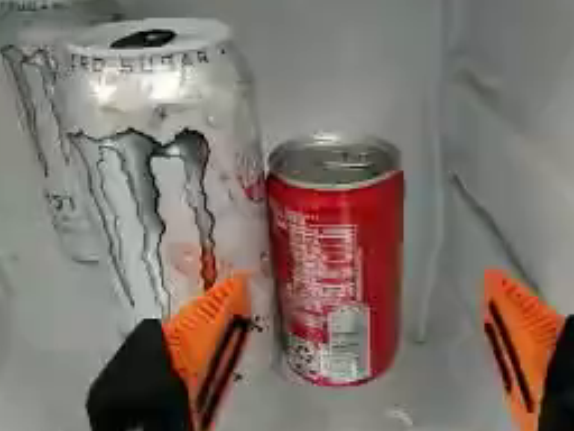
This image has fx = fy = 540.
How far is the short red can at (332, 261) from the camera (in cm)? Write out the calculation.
Physical size ≈ 5.4 cm
Opposite edges: (272, 261), (402, 261)
Size in the image = 402 − 272 = 130 px
Depth = focal length × physical size / size in the image = 540 × 5.4 / 130 = 22.4 cm
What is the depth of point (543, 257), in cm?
28.3
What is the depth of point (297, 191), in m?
0.203
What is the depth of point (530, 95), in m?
0.286
